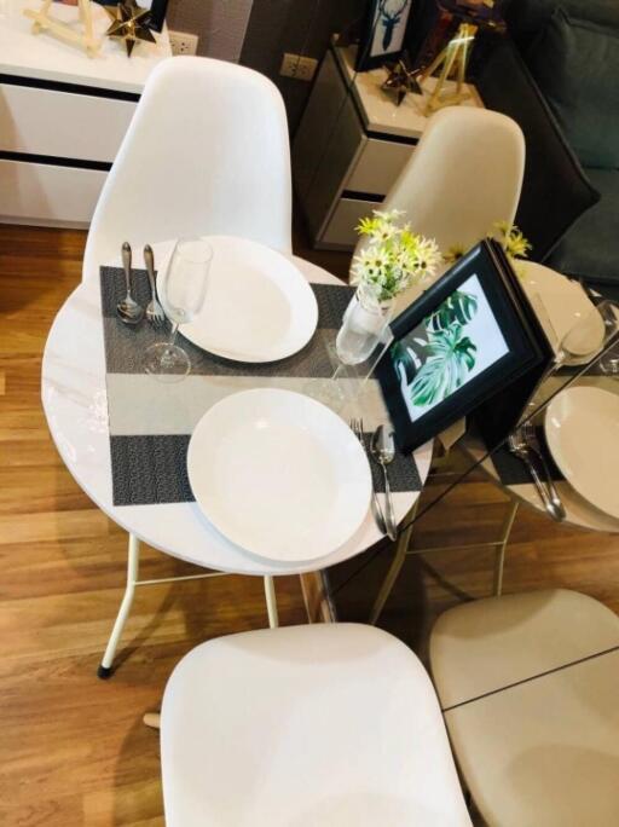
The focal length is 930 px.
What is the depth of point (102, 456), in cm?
120.5
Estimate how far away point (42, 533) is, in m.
1.701
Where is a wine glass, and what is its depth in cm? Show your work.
Position in the image: (179, 306)
Opposite edges: (162, 381), (196, 238)
Span in the image = √((196 − 162)² + (381 − 238)²) = 147 px
Physical span ≈ 19.9 cm
Depth = focal length × physical span / span in the image = 930 × 19.9 / 147 = 125.9 cm
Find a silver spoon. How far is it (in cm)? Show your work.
Position in the image: (383, 460)
Opposite edges: (381, 426), (392, 539)
Span in the image = √((392 − 381)² + (539 − 426)²) = 114 px
Physical span ≈ 16.5 cm
Depth = focal length × physical span / span in the image = 930 × 16.5 / 114 = 134.6 cm
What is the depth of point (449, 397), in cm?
128.9
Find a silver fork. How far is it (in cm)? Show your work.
Position in the image: (375, 498)
Opposite edges: (353, 417), (383, 535)
Span in the image = √((383 − 353)² + (535 − 417)²) = 122 px
Physical span ≈ 17.8 cm
Depth = focal length × physical span / span in the image = 930 × 17.8 / 122 = 135.7 cm
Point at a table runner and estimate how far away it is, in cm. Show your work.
Position in the image: (185, 400)
Opposite edges: (108, 400), (376, 386)
Span in the image = √((376 − 108)² + (400 − 386)²) = 268 px
Physical span ≈ 37.5 cm
Depth = focal length × physical span / span in the image = 930 × 37.5 / 268 = 130.1 cm
